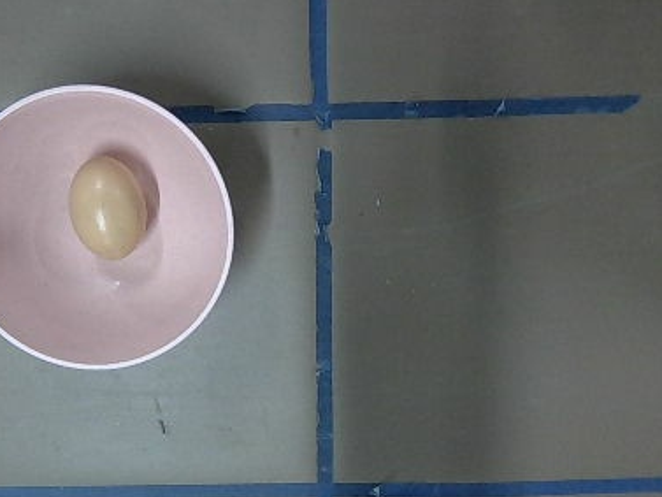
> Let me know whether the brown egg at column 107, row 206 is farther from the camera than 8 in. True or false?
True.
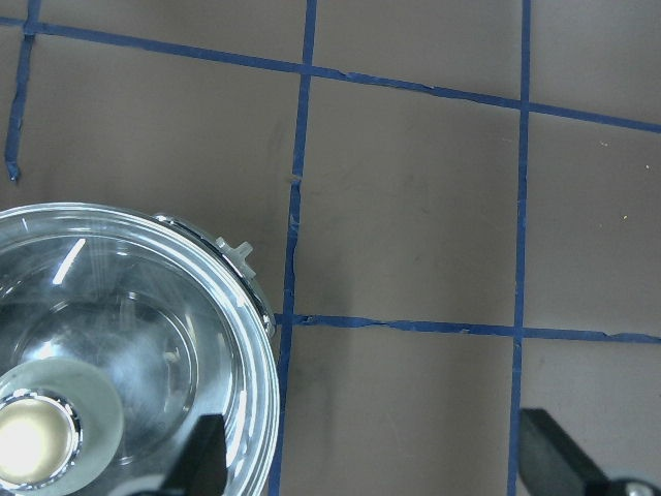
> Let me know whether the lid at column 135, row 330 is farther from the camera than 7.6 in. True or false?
True.
